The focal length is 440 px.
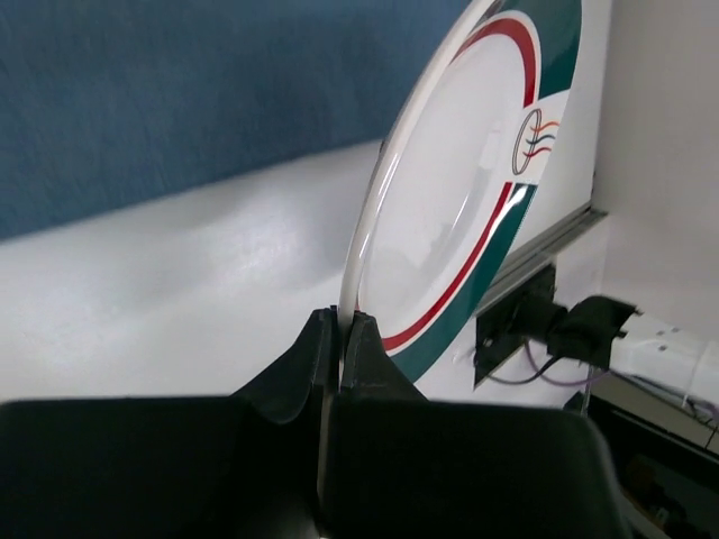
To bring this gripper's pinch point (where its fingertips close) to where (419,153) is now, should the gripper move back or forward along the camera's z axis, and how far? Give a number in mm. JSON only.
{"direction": "forward", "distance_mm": 28}

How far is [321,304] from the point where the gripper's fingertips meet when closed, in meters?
0.251

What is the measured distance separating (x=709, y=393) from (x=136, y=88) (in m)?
0.571

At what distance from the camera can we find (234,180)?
1.017ft

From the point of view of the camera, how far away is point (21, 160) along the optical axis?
22.6 cm

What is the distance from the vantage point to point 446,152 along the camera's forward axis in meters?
0.193

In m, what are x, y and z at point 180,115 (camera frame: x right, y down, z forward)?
(-0.110, -0.097, 0.269)

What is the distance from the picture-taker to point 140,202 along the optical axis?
0.268 m

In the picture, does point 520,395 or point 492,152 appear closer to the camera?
point 492,152

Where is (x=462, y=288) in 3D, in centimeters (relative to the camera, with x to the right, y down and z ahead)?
(5.8, 0.8, 25.0)

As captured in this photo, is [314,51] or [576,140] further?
[576,140]

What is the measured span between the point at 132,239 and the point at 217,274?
0.064 meters

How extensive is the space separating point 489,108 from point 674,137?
0.624 metres

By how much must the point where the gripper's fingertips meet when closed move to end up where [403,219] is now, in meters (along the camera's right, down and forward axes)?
(0.025, -0.040, 0.040)

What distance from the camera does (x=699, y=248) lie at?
0.688 m

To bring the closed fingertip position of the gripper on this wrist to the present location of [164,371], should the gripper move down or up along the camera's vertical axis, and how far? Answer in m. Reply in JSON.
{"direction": "down", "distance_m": 0.054}

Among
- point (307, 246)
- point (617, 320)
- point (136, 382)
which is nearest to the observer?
point (136, 382)

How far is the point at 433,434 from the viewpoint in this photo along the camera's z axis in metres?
0.032

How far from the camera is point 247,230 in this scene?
32.8cm

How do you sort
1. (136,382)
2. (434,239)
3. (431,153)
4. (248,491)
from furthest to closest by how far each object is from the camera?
(136,382) > (434,239) > (431,153) > (248,491)

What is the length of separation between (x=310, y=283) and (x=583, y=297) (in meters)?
0.612

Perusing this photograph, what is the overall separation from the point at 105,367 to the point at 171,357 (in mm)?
43

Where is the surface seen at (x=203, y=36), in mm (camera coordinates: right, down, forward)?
(-94, -144, 265)

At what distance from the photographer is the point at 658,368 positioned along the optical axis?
1.562ft

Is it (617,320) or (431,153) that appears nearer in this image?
(431,153)

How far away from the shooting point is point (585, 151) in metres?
0.654

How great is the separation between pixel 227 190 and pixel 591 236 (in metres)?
0.650
